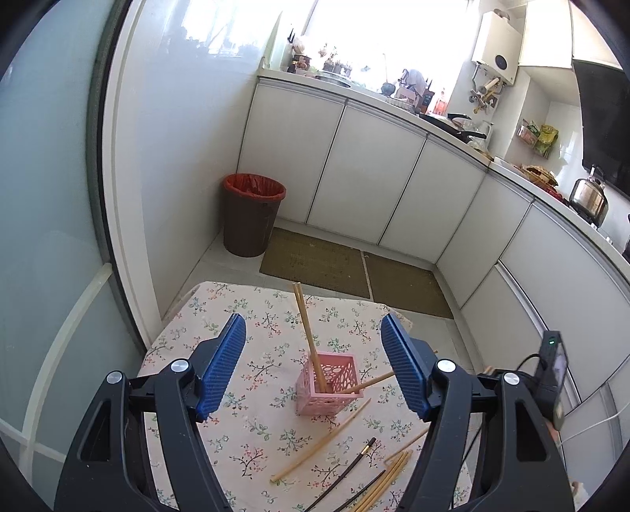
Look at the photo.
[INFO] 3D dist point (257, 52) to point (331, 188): 70.7cm
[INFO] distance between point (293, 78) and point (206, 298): 90.3cm
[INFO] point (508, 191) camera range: 82.1cm
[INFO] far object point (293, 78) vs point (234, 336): Point (293, 78)
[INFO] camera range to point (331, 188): 110.7cm
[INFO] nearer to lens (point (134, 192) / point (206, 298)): Point (134, 192)
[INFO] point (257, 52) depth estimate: 66.7cm
